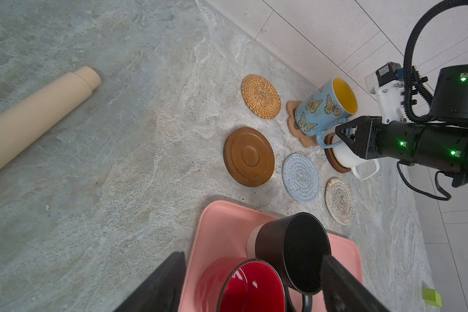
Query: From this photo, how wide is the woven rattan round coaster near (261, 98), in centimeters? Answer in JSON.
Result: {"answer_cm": 10.7}
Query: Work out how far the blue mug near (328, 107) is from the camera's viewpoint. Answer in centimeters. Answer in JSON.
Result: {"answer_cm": 39.9}
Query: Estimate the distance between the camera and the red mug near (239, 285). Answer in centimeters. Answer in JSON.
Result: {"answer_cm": 28.0}
